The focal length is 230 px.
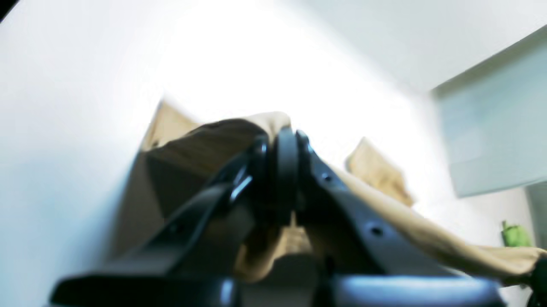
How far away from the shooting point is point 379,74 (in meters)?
0.69

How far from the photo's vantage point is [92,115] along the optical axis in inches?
11.29

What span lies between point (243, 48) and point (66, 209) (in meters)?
0.37

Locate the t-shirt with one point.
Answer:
(214, 140)

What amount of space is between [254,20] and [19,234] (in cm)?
49.3

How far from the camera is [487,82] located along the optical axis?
0.71m

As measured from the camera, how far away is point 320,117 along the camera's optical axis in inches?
19.75

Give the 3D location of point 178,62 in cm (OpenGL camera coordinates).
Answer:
(-15.9, 15.0, -37.0)

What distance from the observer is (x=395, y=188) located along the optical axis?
1.852 feet

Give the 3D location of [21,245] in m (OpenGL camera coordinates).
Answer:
(-0.252, -0.088, -0.221)

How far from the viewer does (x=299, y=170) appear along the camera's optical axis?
0.321ft

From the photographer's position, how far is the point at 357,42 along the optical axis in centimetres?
63.0

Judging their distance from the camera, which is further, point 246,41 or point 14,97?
point 246,41

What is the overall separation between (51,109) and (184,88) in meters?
0.16

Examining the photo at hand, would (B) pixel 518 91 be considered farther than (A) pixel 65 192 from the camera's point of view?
Yes

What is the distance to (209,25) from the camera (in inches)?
16.60

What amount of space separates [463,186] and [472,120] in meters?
0.21

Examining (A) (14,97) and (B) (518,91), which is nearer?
(A) (14,97)
